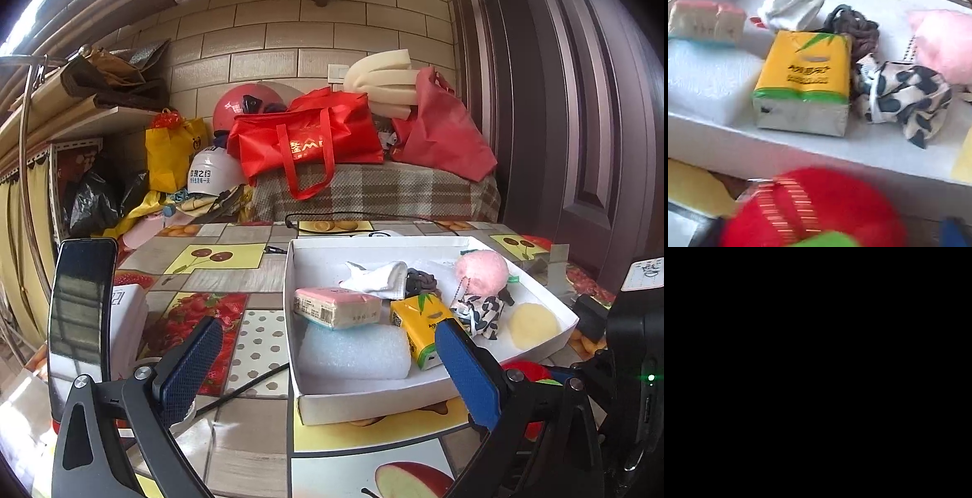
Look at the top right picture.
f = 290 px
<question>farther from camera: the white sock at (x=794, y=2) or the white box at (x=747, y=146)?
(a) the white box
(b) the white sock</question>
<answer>b</answer>
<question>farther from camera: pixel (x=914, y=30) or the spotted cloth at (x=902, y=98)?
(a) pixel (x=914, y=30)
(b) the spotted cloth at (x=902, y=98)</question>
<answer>a</answer>
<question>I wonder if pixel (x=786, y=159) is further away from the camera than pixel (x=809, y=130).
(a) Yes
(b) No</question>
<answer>b</answer>
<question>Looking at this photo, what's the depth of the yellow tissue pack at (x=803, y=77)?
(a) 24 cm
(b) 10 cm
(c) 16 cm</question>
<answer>c</answer>
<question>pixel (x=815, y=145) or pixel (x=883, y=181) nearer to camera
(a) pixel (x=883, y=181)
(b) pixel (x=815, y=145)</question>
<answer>a</answer>
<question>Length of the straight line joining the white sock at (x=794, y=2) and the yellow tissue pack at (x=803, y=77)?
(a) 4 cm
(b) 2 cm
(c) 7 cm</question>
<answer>c</answer>
